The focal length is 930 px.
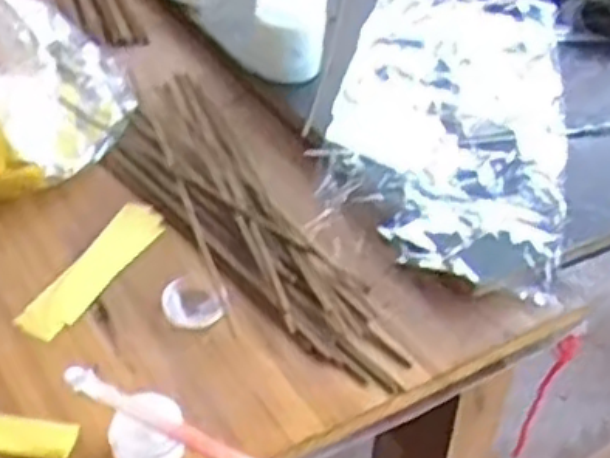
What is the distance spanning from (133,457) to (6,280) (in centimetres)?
16.8

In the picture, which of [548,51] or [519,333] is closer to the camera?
[519,333]

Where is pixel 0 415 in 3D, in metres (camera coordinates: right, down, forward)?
(-0.159, 0.098, 0.495)

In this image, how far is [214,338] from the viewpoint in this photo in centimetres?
54.8

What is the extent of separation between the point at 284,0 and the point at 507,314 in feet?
1.036

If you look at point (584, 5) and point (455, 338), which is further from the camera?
point (584, 5)

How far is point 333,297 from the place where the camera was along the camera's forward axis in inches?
22.68

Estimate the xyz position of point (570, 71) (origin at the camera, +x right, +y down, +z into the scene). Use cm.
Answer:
(23.2, -13.8, 81.2)

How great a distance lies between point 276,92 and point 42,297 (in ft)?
0.904

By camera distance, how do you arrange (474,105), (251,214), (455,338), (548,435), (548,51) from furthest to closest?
(548,435)
(548,51)
(474,105)
(251,214)
(455,338)

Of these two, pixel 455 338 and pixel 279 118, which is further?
pixel 279 118

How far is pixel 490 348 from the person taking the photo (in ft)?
1.856

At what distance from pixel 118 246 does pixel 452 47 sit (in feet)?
1.133

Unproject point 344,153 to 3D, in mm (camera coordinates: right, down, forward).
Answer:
(27, -51, 638)

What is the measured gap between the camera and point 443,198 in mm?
638

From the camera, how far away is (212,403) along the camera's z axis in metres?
0.514

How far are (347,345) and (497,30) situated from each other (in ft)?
1.282

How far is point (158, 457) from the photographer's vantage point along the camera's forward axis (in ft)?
1.537

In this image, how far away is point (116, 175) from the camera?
663 mm

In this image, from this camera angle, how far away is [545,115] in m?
0.727

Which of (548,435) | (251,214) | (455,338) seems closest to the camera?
(455,338)

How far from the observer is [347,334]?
1.828 ft

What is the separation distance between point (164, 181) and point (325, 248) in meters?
0.126
